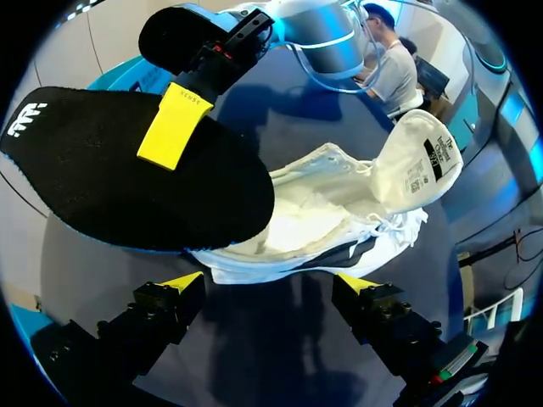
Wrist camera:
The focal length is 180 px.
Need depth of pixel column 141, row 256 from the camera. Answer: 18.7 centimeters
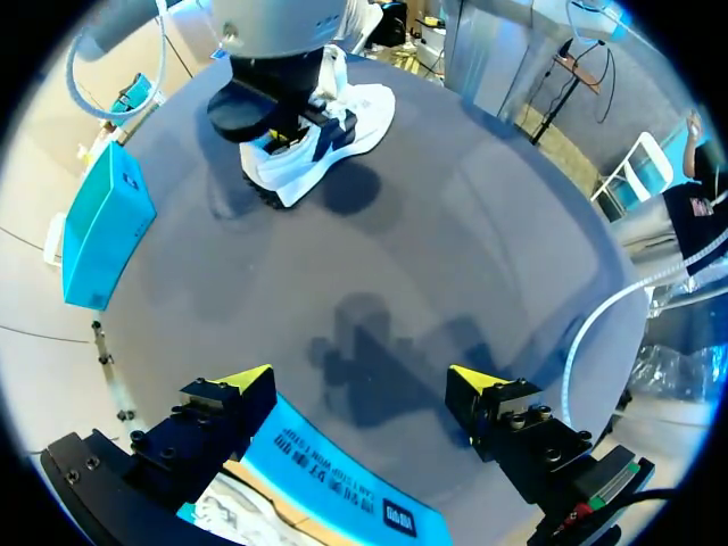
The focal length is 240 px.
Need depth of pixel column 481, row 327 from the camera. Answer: 28.8 centimeters
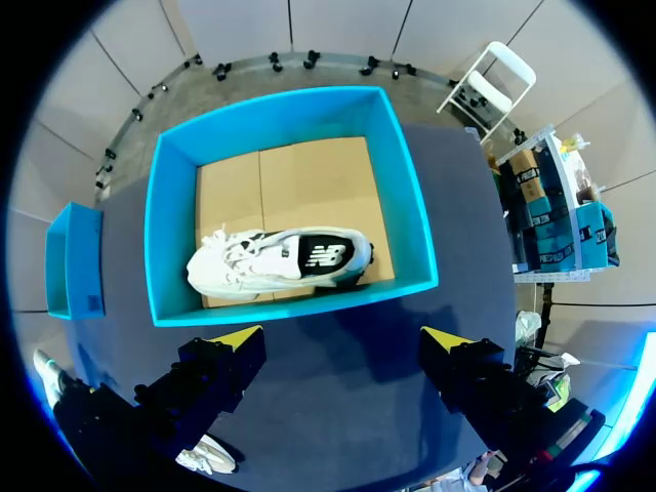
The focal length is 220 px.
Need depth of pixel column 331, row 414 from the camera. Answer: 33.3 centimeters
